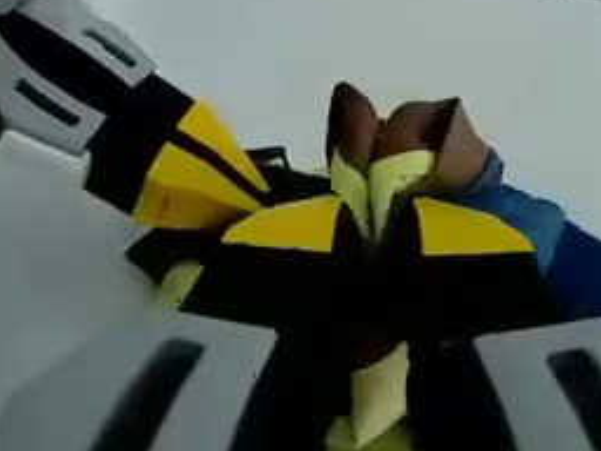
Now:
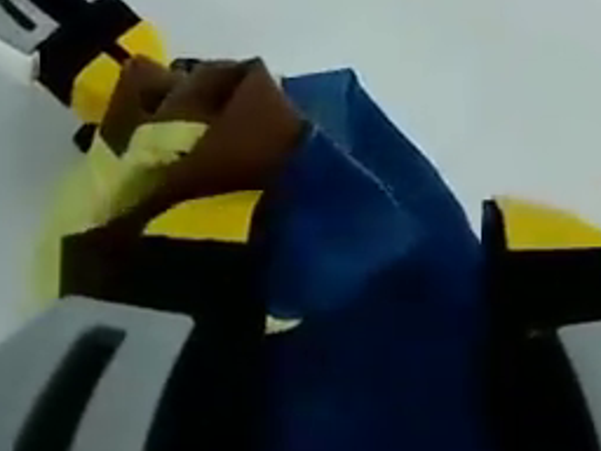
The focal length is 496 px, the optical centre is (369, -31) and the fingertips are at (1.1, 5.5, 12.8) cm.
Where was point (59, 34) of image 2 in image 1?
[108, 126]
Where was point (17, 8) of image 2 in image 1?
[50, 100]
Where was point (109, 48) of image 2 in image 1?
[172, 136]
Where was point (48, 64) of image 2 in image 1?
[96, 166]
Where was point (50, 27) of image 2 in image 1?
[96, 119]
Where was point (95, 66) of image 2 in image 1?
[163, 159]
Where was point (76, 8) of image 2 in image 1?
[119, 95]
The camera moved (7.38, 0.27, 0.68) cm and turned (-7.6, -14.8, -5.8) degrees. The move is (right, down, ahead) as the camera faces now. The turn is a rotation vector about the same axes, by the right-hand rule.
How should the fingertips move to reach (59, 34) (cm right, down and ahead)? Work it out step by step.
In image 1: (108, 126)
Lens distortion: too large to triangulate
Depth by eye ≈ 18.2 cm
Right of the camera ≈ -13.3 cm
Down from the camera ≈ 2.8 cm
Offset = (right, down, depth) − fingertips = (-13.3, 2.8, 18.2) − (1.1, 5.5, 12.8) = (-14.4, -2.7, 5.4) cm
Is that point where the fingertips would close? no
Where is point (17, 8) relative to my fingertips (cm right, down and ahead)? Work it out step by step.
In image 1: (50, 100)
Lens distortion: too large to triangulate
Depth by eye ≈ 17.5 cm
Right of the camera ≈ -15.2 cm
Down from the camera ≈ 1.7 cm
Offset = (right, down, depth) − fingertips = (-15.2, 1.7, 17.5) − (1.1, 5.5, 12.8) = (-16.3, -3.8, 4.7) cm
Is that point where the fingertips would close? no
